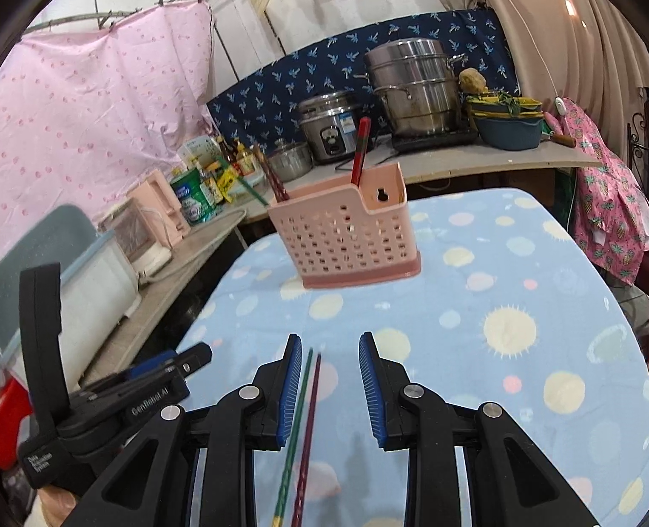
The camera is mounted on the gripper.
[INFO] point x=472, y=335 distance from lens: 23.8 cm
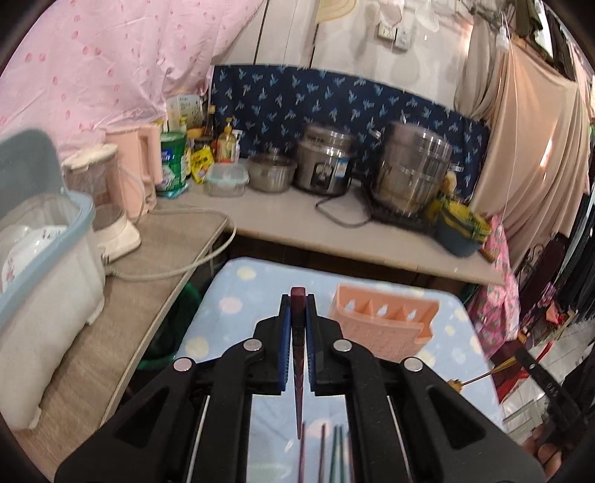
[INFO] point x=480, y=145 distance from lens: 82.4 cm
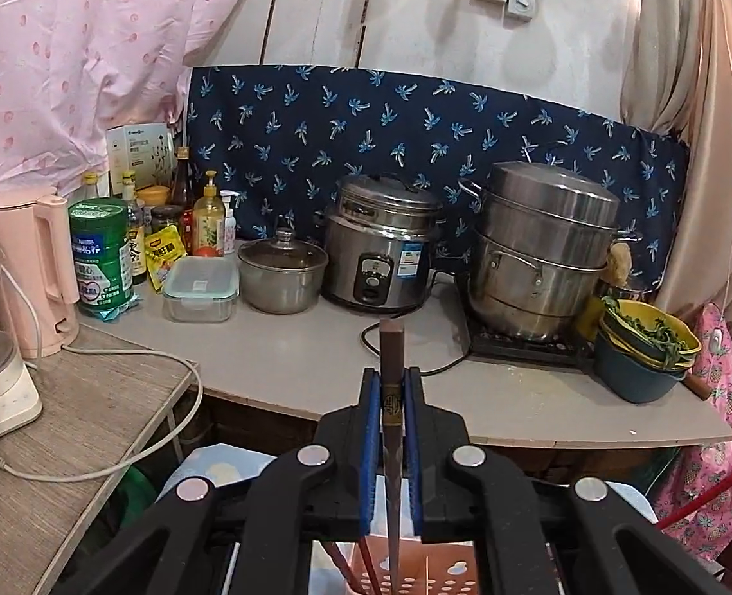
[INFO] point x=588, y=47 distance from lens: 85.8 cm
